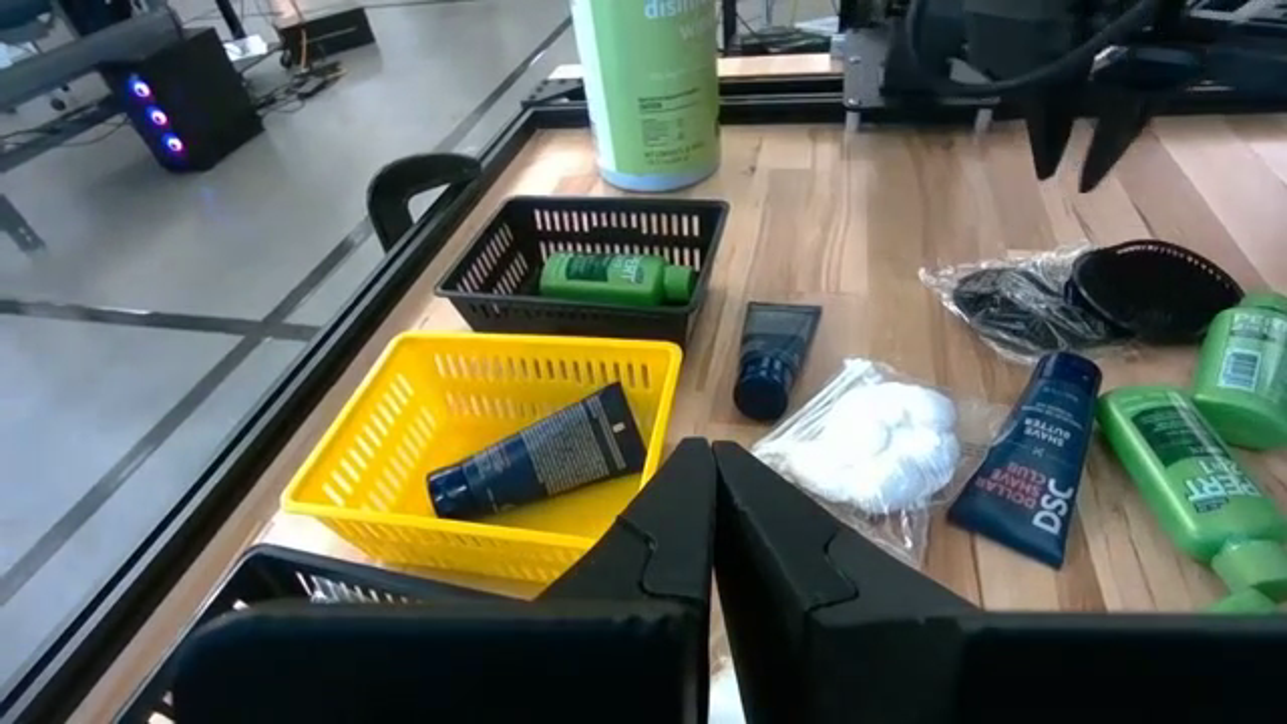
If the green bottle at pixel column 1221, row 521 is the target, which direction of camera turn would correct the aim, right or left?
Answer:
right
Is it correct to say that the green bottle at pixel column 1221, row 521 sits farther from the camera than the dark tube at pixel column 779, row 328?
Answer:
no
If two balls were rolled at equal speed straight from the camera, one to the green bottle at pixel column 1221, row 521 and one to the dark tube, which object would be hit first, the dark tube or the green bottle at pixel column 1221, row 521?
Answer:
the green bottle
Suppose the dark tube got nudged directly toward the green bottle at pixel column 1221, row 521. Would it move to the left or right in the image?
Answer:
right
